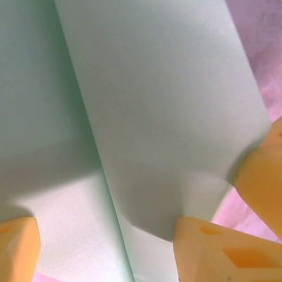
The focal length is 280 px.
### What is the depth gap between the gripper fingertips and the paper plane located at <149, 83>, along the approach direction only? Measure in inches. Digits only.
0.5

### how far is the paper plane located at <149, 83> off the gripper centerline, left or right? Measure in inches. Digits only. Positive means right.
0.5

